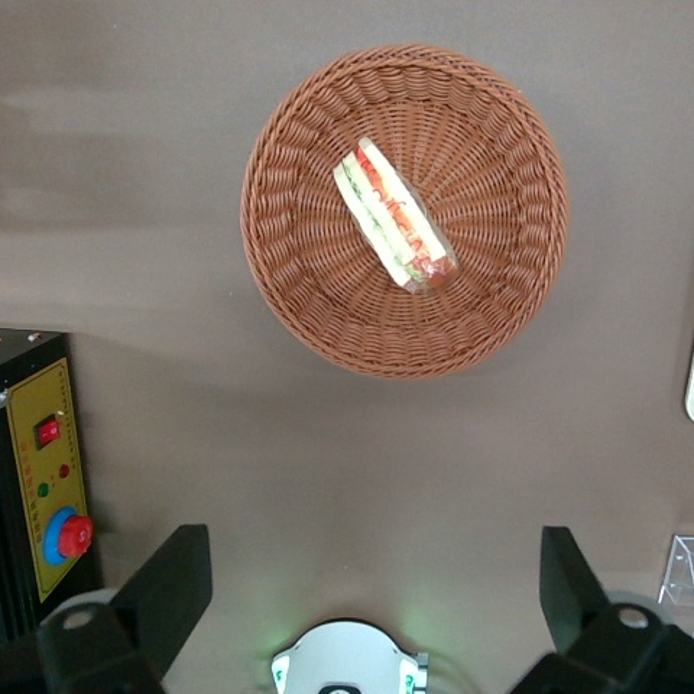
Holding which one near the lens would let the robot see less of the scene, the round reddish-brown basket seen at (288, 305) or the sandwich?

The round reddish-brown basket

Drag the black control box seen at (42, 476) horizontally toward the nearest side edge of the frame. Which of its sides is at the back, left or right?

Right

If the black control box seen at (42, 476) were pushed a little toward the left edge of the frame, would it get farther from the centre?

Yes

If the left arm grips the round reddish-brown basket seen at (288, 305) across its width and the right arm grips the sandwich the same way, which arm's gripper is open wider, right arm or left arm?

Left arm

